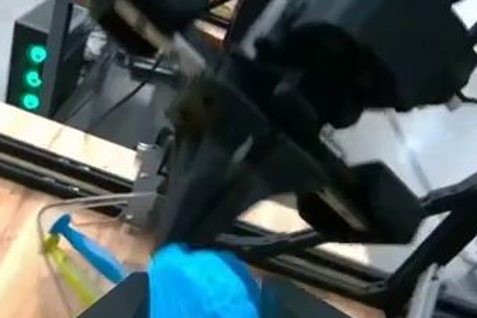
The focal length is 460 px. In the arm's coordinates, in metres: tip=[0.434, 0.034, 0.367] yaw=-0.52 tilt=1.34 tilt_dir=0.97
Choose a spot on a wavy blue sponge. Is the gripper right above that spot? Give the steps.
Wavy blue sponge: pixel (205, 290)
Spot straight below the gripper: (210, 306)
Offset right in the picture ≈ 0.000 m
Offset up in the picture ≈ 0.006 m
Picture right, in the arm's axes = (cos(yaw), sin(yaw)) = (cos(-0.52), sin(-0.52)) = (0.868, -0.497)
Picture up, in the arm's axes = (-sin(yaw), cos(yaw)) = (0.497, 0.868)
Move = offset right × picture right + offset up × picture up = 0.000 × (0.868, -0.497) + 0.006 × (0.497, 0.868) = (0.003, 0.005) m
Target = tip + move = (0.434, 0.034) + (0.003, 0.005) = (0.437, 0.039) m
Distance to move = √(0.003² + 0.005²) = 0.006 m
Lined up (within 0.02 m)? 0.006 < 0.02, so yes
